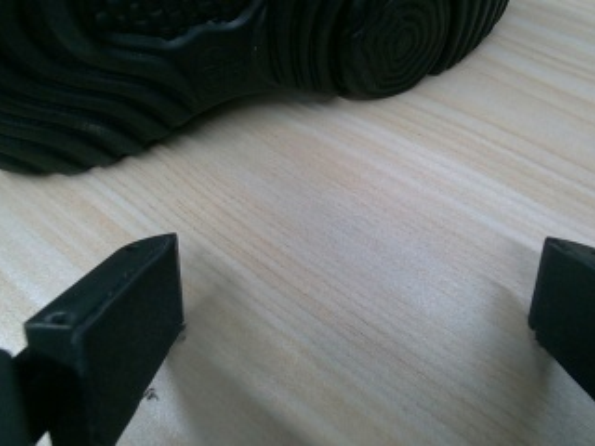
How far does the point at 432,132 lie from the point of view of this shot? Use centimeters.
Somewhere near 12.5 centimeters.

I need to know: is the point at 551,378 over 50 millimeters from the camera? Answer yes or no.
Yes

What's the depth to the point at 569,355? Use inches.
It's 2.9 inches away.

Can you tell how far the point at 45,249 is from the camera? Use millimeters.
It's roughly 114 millimeters from the lens.

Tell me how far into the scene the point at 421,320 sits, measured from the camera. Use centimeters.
Estimated at 9.9 centimeters.

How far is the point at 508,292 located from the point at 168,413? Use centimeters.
roughly 8.8 centimeters

